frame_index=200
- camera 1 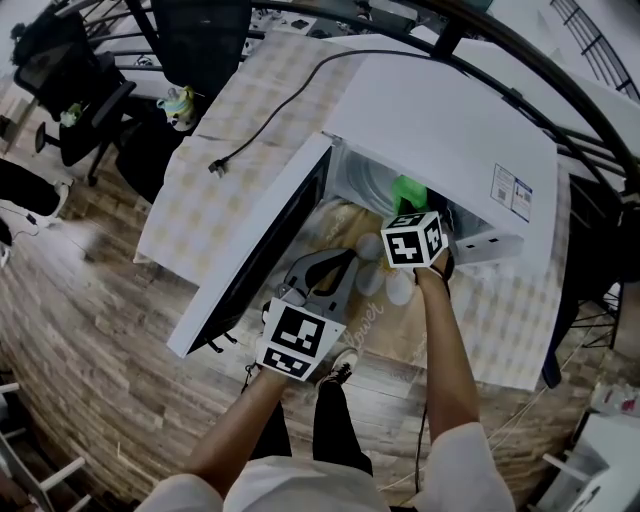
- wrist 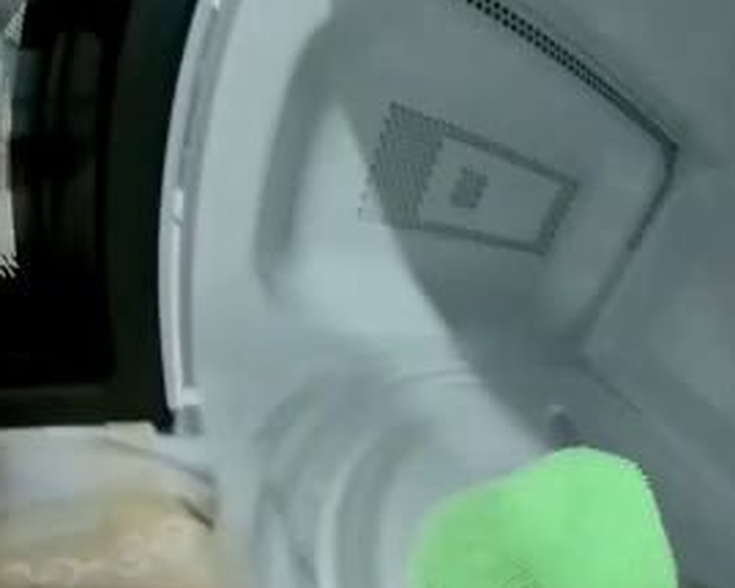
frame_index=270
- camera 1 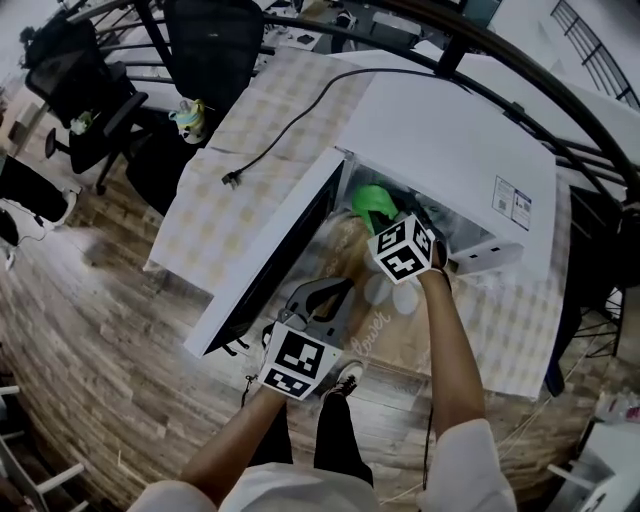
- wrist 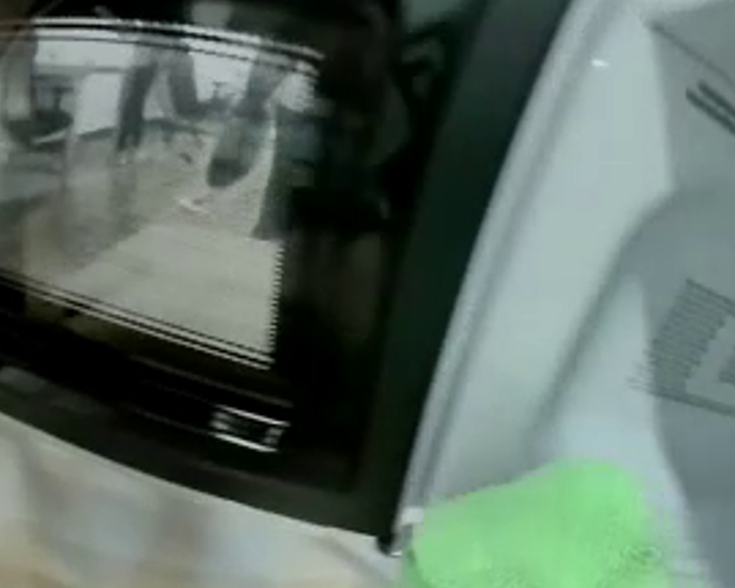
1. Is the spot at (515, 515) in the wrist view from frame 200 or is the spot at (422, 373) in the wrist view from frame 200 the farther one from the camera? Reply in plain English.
The spot at (422, 373) in the wrist view from frame 200 is deeper.
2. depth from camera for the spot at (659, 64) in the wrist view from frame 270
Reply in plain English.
0.099 m or so.
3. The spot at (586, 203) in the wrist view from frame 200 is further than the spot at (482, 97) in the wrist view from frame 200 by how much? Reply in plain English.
The gap is 0.060 m.
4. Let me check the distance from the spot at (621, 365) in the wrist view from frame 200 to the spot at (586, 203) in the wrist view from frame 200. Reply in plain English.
About 0.131 m, straight-line.
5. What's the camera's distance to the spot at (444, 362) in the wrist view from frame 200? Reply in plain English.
About 0.237 m from the camera.
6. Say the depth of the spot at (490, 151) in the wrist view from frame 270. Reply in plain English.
Estimated at 0.123 m.
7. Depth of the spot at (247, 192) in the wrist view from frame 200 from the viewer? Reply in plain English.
Depth: 0.177 m.
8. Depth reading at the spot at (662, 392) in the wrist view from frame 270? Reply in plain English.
Around 0.143 m.
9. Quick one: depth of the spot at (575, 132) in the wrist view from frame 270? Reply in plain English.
About 0.112 m.
